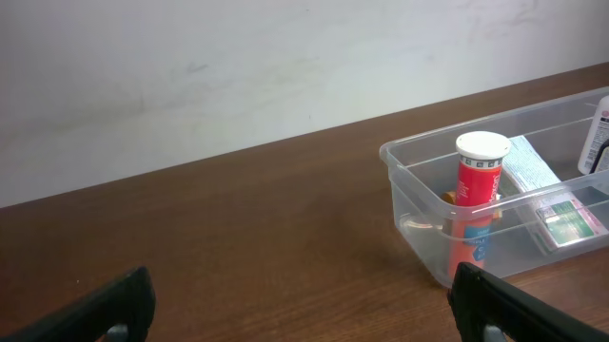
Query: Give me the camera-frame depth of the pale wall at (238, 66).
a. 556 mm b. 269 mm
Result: a. 556 mm
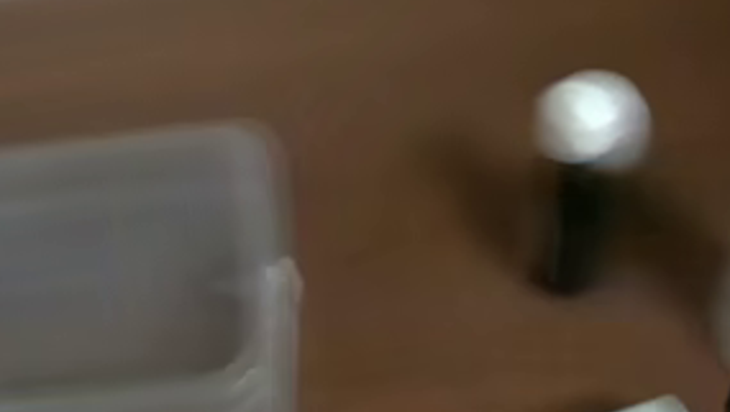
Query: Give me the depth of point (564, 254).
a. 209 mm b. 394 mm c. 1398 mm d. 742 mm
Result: b. 394 mm
